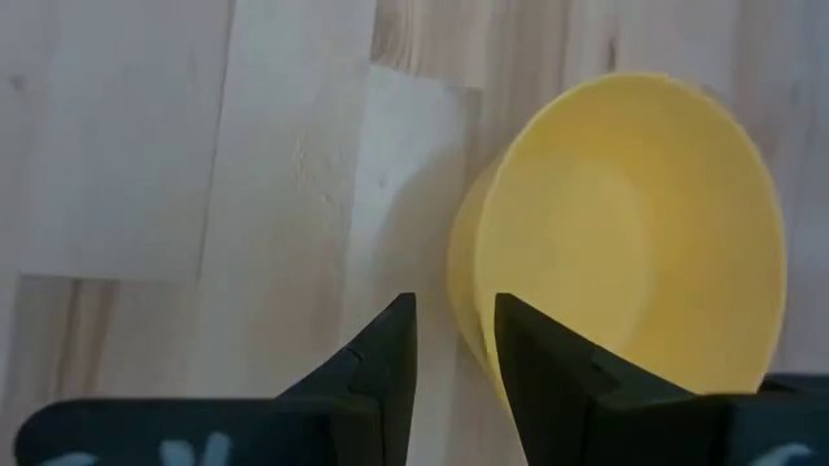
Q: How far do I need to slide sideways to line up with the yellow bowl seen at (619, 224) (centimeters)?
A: Around 7 centimeters to the right.
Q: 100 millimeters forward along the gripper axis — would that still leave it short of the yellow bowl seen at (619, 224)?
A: No.
